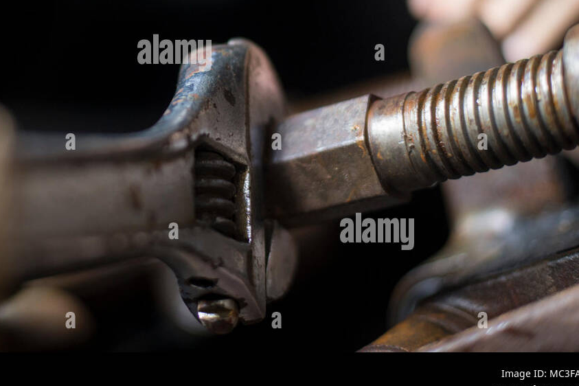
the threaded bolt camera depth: 24 cm
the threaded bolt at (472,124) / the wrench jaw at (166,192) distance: 8 cm
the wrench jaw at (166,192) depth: 24 cm
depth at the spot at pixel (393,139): 25 cm
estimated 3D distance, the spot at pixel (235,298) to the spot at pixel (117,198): 5 cm
